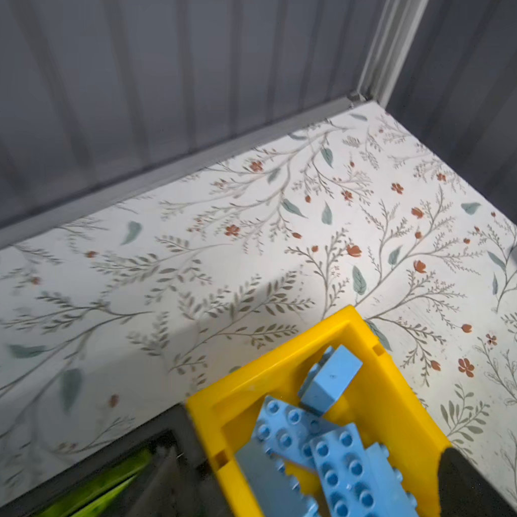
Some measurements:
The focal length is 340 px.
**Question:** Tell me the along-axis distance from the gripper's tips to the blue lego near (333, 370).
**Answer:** approximately 10.6 cm

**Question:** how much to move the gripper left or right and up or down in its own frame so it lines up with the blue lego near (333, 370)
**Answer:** right: 1.9 cm, down: 6.2 cm

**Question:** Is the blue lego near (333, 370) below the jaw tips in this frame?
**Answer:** no

